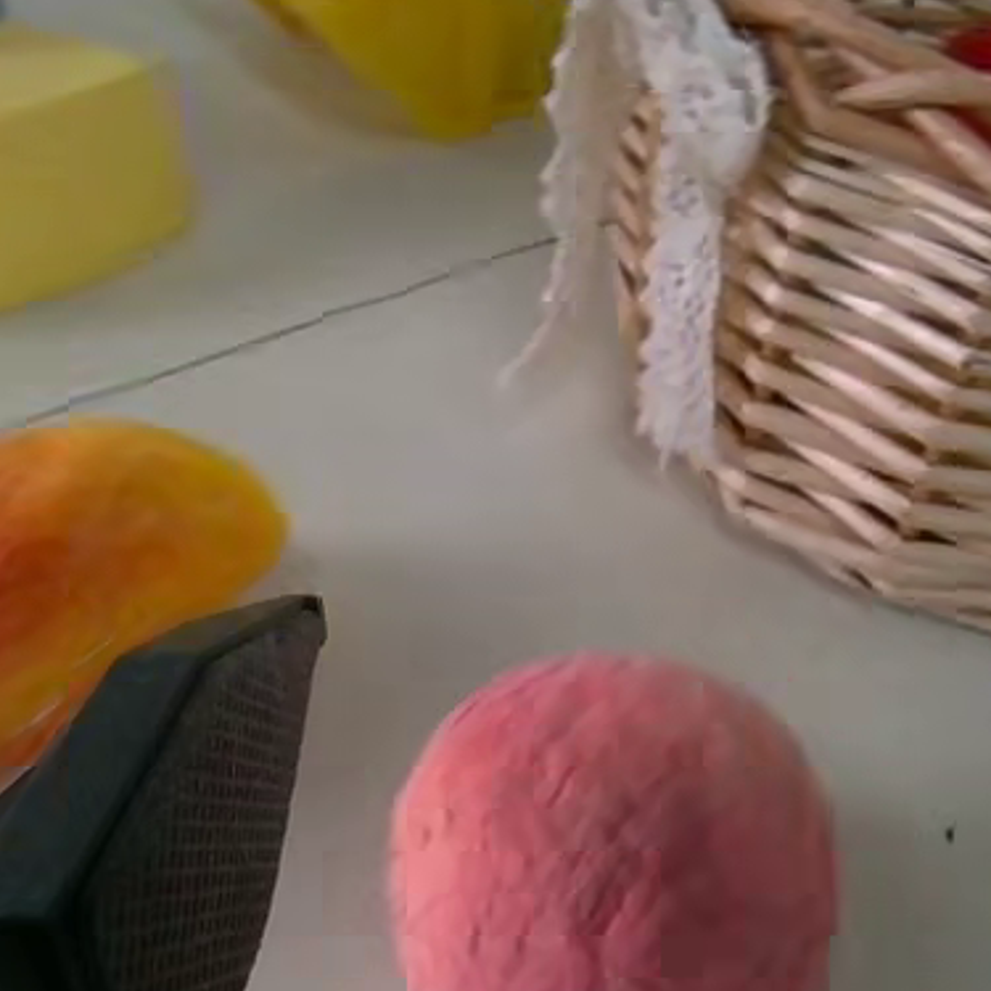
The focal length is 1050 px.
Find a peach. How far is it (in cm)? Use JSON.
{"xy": [614, 913], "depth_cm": 10.9}
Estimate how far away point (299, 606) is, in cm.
10.1
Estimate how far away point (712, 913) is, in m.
0.113
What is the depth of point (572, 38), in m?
0.186
